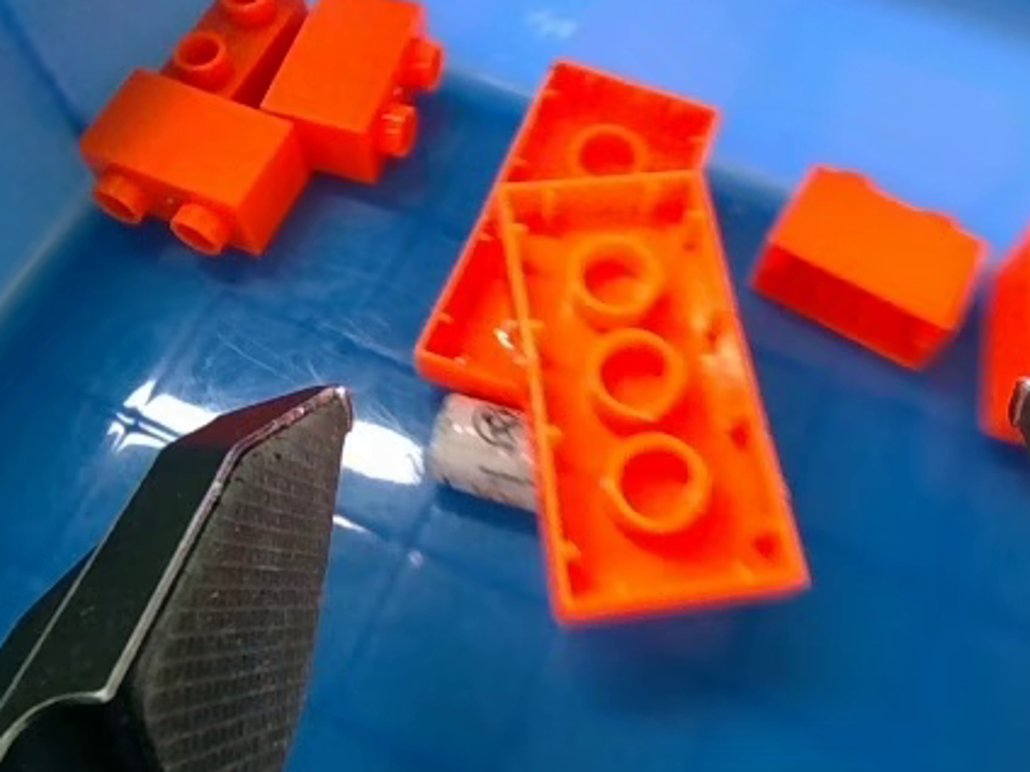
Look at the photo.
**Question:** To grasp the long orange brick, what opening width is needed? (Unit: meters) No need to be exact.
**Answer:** 0.03m

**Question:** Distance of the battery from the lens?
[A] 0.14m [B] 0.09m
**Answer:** A

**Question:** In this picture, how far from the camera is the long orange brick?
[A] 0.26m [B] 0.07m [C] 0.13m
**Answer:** C

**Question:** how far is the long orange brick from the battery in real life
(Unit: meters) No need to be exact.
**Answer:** 0.03m

